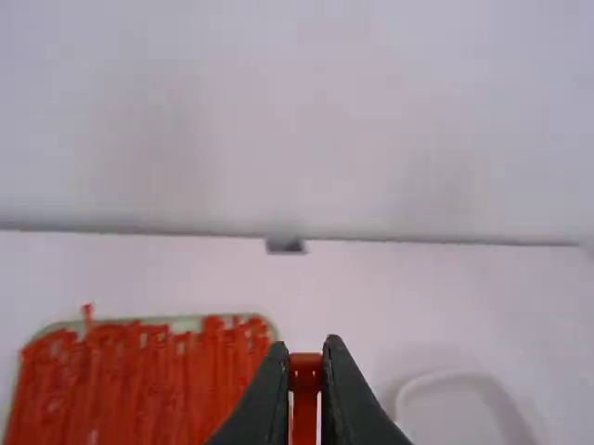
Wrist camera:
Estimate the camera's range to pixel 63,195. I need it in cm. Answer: 44.2 centimeters.
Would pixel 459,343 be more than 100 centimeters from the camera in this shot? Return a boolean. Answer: False
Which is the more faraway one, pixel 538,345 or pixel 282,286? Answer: Pixel 538,345.
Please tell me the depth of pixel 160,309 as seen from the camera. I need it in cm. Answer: 43.1 centimeters.
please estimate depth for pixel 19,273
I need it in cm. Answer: 40.2 centimeters.
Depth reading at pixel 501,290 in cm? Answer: 67.6 centimeters.
